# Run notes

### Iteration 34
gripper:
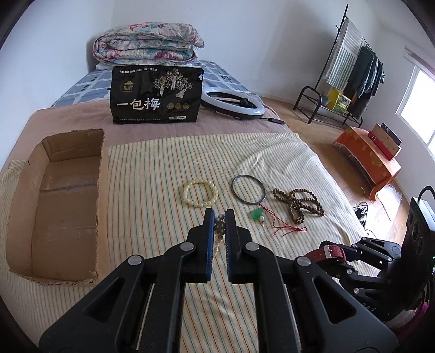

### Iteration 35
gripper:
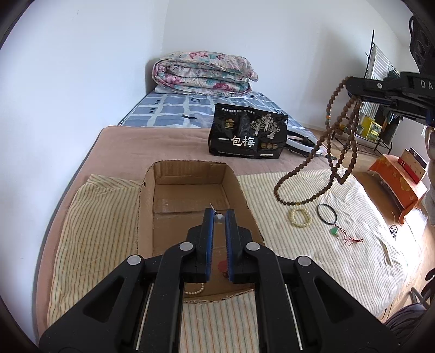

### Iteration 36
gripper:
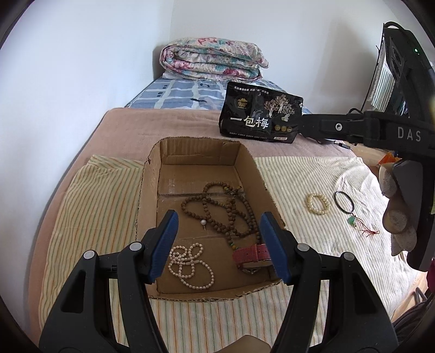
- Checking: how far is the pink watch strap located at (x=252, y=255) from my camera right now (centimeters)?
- 16.5 cm
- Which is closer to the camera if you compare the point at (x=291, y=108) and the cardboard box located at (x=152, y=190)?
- The cardboard box located at (x=152, y=190)
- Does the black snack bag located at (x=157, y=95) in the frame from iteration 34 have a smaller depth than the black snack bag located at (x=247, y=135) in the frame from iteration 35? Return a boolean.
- True
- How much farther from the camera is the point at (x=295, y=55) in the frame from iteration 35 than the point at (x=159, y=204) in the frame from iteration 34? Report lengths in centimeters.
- 107.6 cm
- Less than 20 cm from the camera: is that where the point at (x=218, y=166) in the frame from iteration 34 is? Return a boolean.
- False
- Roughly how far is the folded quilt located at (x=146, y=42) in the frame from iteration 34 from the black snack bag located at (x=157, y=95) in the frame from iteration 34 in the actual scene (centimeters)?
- 79.1 cm
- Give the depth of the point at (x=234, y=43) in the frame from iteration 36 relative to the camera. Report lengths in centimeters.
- 86.8 cm
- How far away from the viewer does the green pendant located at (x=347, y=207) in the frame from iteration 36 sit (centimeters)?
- 30.5 cm
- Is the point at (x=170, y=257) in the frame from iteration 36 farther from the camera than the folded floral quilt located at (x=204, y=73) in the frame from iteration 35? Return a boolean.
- False
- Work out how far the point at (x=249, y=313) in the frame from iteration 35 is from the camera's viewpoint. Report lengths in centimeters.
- 18.2 cm
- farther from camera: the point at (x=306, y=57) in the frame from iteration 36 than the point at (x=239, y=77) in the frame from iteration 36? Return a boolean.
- True
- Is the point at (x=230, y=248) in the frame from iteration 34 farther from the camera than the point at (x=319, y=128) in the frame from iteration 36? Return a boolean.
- False
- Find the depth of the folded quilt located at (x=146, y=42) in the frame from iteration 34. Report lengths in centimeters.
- 74.9 cm
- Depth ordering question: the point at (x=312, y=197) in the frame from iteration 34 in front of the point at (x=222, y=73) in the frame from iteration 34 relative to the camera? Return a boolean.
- True
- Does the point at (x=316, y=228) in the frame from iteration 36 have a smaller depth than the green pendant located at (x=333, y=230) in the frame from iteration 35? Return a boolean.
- True
